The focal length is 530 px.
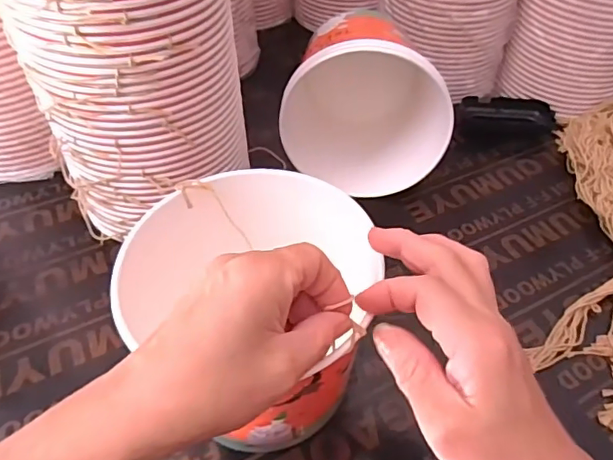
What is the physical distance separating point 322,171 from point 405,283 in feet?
1.098

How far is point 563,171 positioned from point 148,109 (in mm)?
445

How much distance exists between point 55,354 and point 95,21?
26.0 cm

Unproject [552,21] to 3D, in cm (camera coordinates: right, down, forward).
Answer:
(28.1, -23.7, 56.7)

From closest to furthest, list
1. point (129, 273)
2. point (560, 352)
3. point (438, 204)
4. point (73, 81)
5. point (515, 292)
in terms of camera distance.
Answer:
1. point (129, 273)
2. point (73, 81)
3. point (560, 352)
4. point (515, 292)
5. point (438, 204)

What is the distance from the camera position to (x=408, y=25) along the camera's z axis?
61.2 centimetres

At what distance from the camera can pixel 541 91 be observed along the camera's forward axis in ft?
2.068

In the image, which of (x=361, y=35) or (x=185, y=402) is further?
(x=361, y=35)

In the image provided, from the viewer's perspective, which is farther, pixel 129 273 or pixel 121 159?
pixel 121 159

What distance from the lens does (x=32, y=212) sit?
1.816 ft

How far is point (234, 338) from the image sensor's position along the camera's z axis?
229 millimetres

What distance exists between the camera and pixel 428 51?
0.622 meters

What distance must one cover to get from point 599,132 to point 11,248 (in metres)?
0.622

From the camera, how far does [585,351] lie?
17.01 inches

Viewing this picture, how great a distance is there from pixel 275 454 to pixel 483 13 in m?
0.493

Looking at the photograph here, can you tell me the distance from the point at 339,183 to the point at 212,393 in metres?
0.386

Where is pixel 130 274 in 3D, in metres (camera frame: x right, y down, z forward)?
(-0.105, 0.026, 0.331)

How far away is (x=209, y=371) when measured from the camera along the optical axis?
8.85 inches

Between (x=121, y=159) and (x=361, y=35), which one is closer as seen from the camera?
(x=121, y=159)

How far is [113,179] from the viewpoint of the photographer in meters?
0.455

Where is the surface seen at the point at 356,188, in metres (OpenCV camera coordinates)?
(0.056, -0.046, 0.573)

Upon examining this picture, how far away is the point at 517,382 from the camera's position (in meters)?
0.247

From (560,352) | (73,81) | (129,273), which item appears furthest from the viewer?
(560,352)
